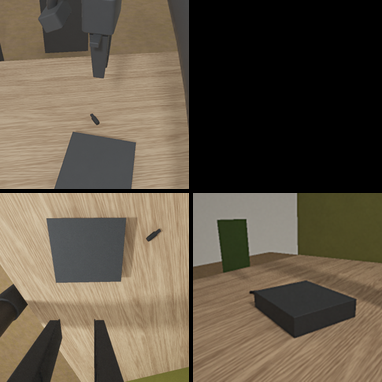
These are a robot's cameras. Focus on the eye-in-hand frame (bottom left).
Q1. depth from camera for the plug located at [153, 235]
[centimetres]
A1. The depth is 33 cm.

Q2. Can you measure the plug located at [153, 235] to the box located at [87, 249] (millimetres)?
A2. About 172 mm apart.

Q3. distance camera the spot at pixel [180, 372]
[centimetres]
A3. I'd estimate 58 cm.

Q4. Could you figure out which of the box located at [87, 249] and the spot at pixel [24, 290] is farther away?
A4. It's the spot at pixel [24, 290].

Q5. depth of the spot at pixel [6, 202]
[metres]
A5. Maybe 0.31 m.

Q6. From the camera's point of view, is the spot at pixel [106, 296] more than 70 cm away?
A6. No

